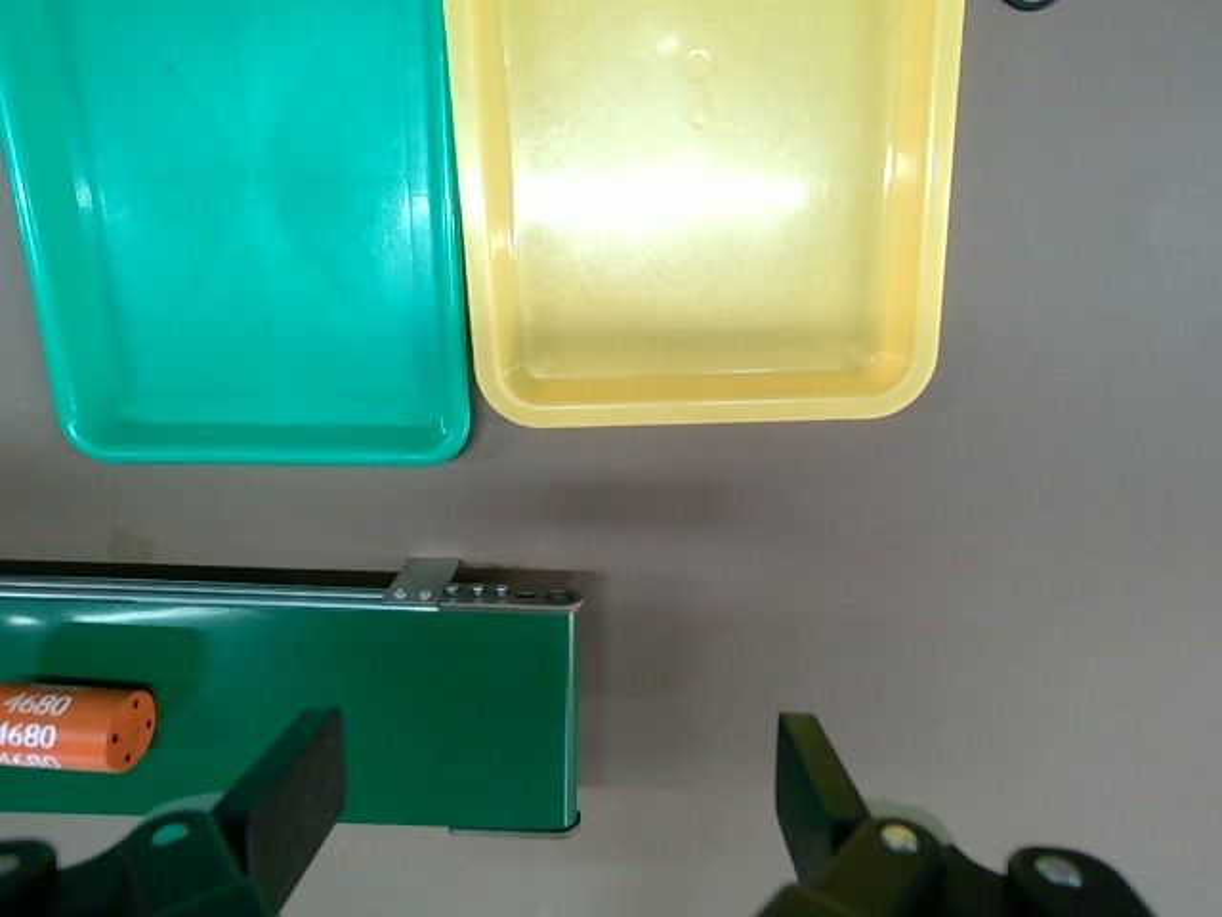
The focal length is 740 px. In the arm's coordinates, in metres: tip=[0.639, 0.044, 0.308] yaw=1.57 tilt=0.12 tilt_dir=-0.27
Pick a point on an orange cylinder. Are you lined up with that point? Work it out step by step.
Orange cylinder: at (58, 726)
Spot straight below the gripper: (609, 443)
Offset right in the picture ≈ -0.313 m
Offset up in the picture ≈ -0.144 m
Picture right, in the arm's axes = (cos(yaw), sin(yaw)) = (cos(1.57), sin(1.57)) = (0.001, 1.000)
Picture up, in the arm's axes = (-sin(yaw), cos(yaw)) = (-1.000, 0.001)
Move = offset right × picture right + offset up × picture up = -0.313 × (0.001, 1.000) + (-0.144) × (-1.000, 0.001) = (0.144, -0.313) m
Goal = tip + move = (0.639, 0.044) + (0.144, -0.313) = (0.783, -0.269) m
Length of the move = √(0.144² + (-0.313)²) = 0.345 m
Lined up (within 0.02 m)? 0.345 ≥ 0.02, so no
